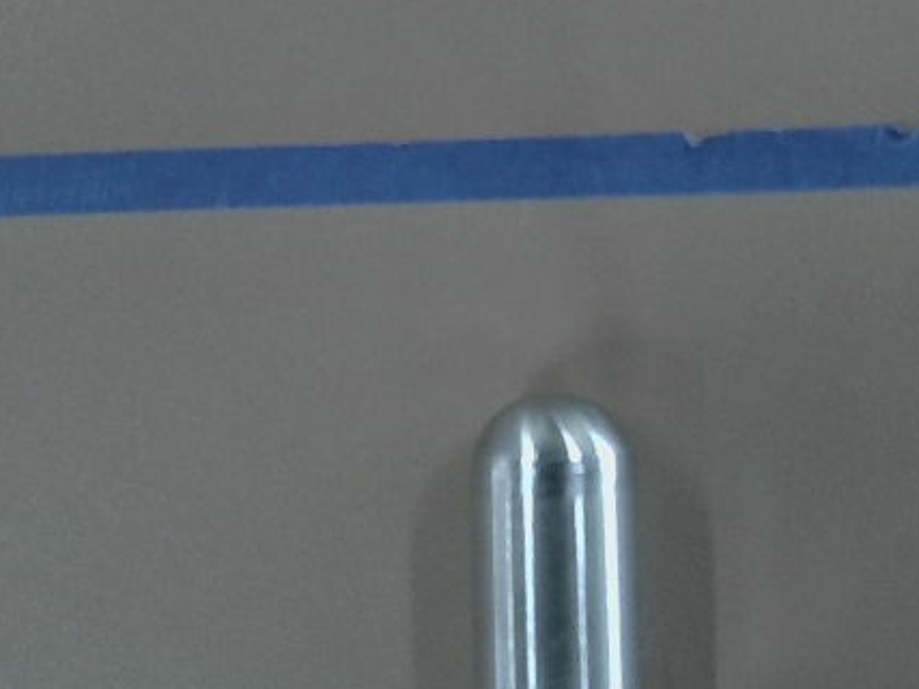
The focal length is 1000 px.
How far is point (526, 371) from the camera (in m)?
0.16
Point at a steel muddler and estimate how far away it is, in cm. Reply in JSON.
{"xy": [562, 636], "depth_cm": 15.4}
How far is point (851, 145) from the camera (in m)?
0.16
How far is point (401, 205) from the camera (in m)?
0.16
